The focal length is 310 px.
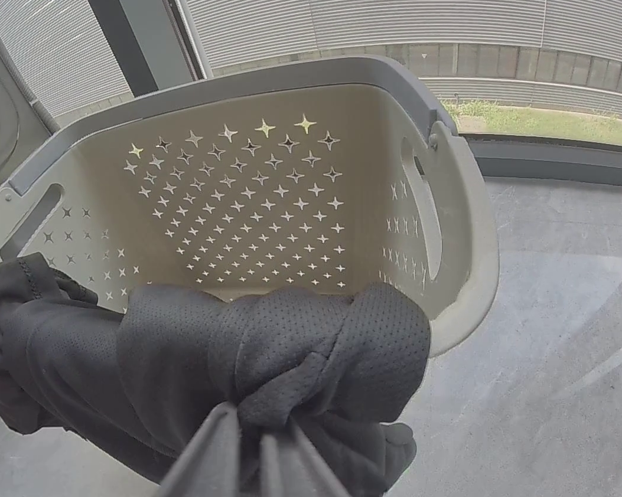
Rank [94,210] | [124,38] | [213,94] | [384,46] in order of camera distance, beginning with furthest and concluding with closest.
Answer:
[384,46] > [124,38] > [94,210] > [213,94]

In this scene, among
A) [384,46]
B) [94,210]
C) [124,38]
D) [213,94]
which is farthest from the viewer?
[384,46]

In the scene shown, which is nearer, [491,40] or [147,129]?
[147,129]

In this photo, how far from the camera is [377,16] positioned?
48.5 cm

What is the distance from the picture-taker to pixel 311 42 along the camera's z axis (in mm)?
537

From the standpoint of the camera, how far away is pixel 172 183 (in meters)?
0.354

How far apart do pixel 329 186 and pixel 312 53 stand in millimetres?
395

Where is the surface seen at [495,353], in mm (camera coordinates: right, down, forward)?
(260, 143, 394)

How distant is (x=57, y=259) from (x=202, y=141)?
0.222 meters

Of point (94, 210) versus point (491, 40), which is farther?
point (491, 40)

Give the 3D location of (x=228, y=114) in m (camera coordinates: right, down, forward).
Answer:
(-0.079, -0.136, 0.284)

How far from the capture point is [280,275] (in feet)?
1.483

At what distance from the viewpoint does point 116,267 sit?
1.218 ft

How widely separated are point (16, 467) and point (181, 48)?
0.888 m

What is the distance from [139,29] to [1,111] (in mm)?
295

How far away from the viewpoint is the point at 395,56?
54.4 centimetres

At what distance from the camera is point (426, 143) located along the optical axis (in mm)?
185

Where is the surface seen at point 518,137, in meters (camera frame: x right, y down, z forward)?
(0.483, -0.242, 0.628)

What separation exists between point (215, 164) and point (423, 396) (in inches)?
15.15

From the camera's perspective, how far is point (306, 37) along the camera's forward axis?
1.737ft

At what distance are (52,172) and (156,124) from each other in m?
0.140

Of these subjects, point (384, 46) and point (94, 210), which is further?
point (384, 46)

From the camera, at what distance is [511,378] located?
1.203 feet
